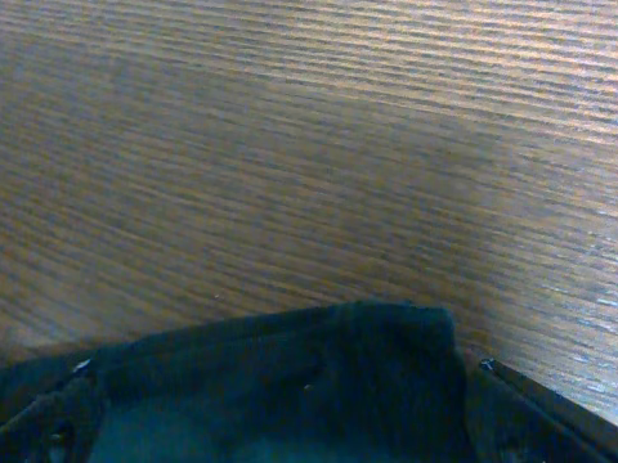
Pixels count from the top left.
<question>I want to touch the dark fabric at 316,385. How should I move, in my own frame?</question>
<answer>right by 0.9 cm / down by 0.8 cm / forward by 0.7 cm</answer>
